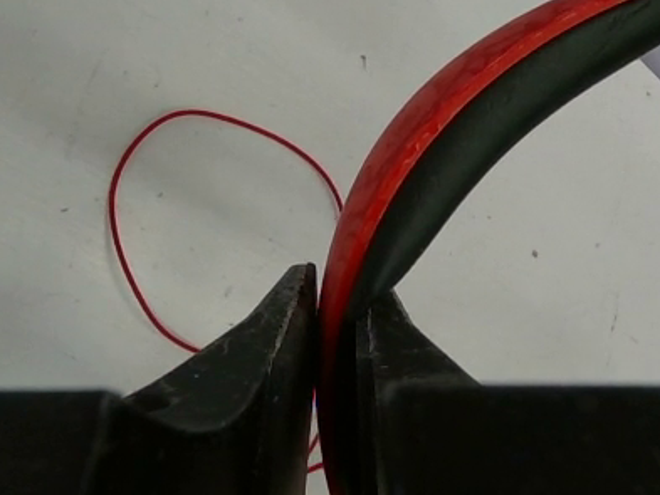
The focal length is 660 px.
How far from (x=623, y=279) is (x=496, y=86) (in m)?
0.52

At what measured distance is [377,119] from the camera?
445mm

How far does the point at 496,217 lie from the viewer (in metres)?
0.49

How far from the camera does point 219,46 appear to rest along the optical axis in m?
0.39

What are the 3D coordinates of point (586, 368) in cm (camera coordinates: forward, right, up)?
(54.2, 21.4, -10.0)

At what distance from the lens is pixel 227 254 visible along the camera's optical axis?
1.305 ft

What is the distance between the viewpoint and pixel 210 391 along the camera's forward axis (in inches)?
3.16

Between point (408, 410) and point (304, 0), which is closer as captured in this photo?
point (408, 410)

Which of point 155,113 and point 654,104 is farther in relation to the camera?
point 654,104

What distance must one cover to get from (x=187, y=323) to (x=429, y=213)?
0.30 m

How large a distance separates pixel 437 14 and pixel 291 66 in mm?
128

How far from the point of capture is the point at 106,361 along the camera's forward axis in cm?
36.7

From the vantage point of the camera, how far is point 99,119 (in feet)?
1.19

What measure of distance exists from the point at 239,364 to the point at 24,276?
29.6cm

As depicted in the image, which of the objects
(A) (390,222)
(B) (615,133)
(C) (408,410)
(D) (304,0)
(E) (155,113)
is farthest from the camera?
(B) (615,133)

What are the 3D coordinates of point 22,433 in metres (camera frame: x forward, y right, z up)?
(0.037, -0.017, -0.010)

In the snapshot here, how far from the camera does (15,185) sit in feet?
1.13

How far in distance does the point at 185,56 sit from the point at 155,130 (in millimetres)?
48

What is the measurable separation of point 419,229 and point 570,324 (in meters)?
0.46

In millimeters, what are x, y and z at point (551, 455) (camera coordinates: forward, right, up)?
(36, 12, -11)

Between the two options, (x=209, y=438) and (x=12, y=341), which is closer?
(x=209, y=438)

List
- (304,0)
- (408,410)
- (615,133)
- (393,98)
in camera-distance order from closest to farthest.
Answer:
(408,410) < (304,0) < (393,98) < (615,133)

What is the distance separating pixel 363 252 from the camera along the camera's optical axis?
11.1 cm
